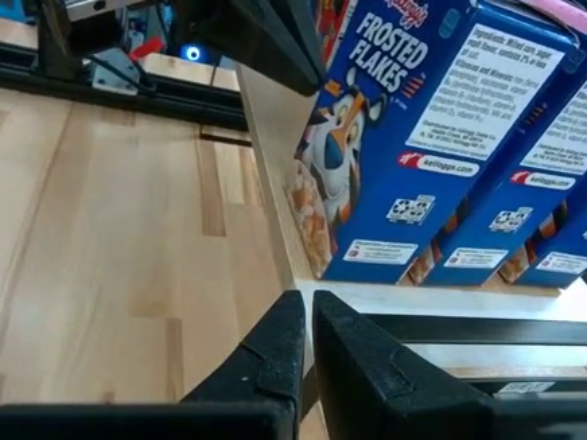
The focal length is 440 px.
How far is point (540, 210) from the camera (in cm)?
18.8
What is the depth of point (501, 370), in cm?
18.7
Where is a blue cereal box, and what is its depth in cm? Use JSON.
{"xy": [443, 67], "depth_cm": 13.2}
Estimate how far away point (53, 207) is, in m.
0.38
